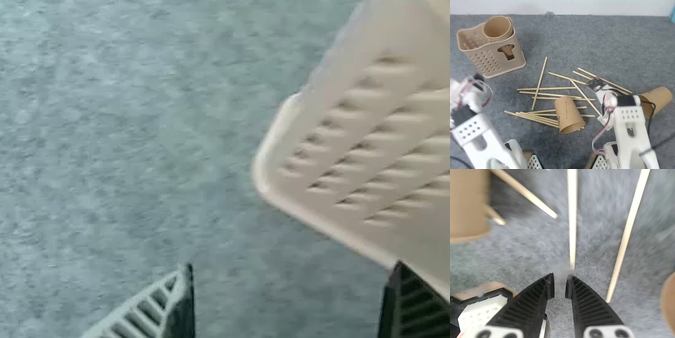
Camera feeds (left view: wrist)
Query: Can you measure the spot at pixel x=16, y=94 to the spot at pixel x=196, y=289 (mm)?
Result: roughly 122 mm
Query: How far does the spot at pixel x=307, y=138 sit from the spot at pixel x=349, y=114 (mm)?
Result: roughly 31 mm
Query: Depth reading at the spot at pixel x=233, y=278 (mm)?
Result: roughly 255 mm
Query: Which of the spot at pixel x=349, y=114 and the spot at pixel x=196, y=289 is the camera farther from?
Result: the spot at pixel x=196, y=289
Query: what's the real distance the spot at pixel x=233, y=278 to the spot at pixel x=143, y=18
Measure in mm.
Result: roughly 141 mm
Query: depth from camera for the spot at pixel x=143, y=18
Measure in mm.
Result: roughly 295 mm
